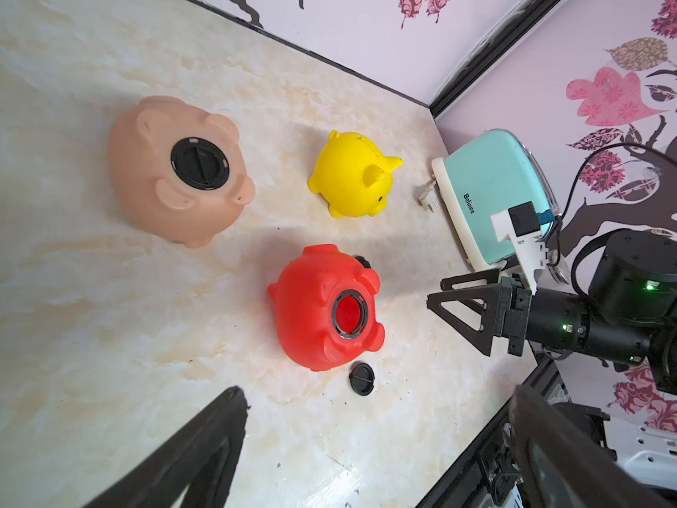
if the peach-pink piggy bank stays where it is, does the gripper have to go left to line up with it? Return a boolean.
true
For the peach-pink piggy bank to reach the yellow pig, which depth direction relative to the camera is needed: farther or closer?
farther
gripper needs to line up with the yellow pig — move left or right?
left
